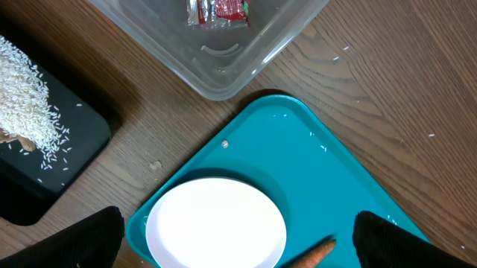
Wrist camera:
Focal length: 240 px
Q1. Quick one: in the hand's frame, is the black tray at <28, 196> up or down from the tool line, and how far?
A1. Down 139 millimetres

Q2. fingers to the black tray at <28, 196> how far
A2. Approximately 356 millimetres

